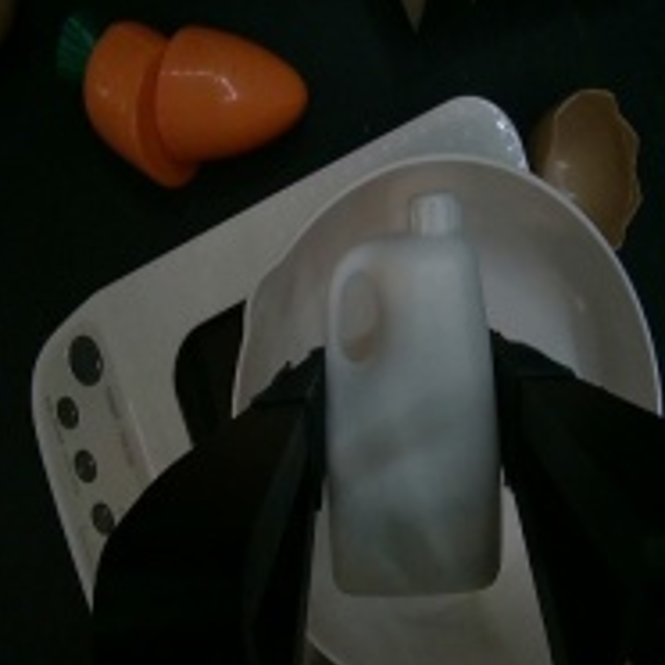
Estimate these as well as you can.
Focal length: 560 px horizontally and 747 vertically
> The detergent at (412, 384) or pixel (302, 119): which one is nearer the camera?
the detergent at (412, 384)
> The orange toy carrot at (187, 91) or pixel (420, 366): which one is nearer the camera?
pixel (420, 366)
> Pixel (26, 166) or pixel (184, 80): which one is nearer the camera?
pixel (184, 80)
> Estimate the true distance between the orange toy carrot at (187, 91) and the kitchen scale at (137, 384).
0.076 m
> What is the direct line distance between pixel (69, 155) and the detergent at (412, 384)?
0.163 m
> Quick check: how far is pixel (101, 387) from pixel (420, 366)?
0.128 m
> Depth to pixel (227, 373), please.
0.208 m
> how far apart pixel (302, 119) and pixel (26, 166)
0.104 m
